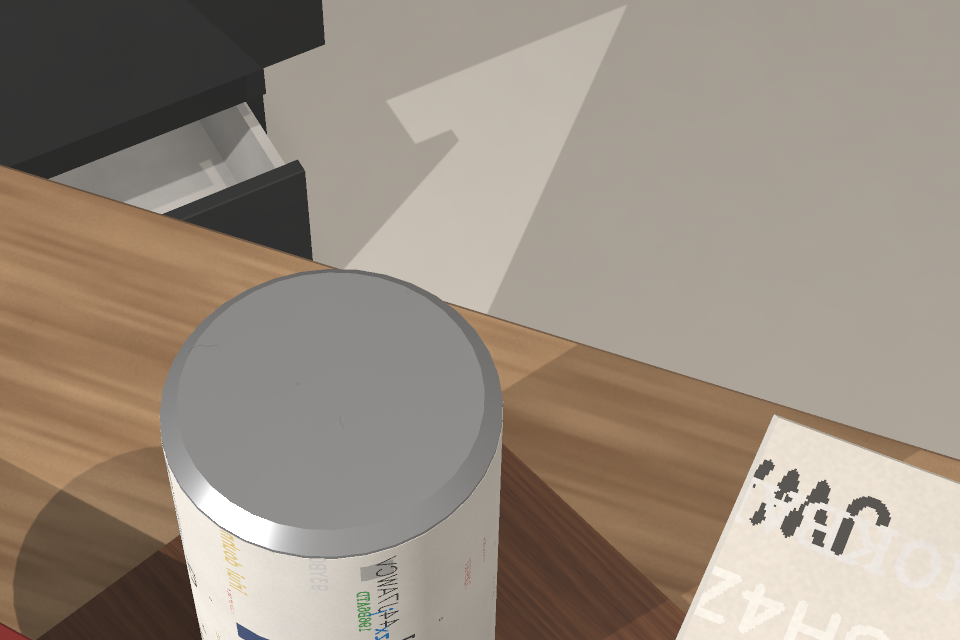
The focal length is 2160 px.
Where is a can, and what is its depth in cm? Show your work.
Location: (337, 463)
Opposite edges: (164, 454), (501, 454)
Span in pixels = 501 - 164 = 337 px
True span ≈ 7.1 cm
Distance from the camera = focal length × true span / span in pixels = 2160 × 7.1 / 337 = 45.5 cm
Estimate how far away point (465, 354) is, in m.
0.47
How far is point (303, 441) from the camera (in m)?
0.46
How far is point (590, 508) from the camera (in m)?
0.58
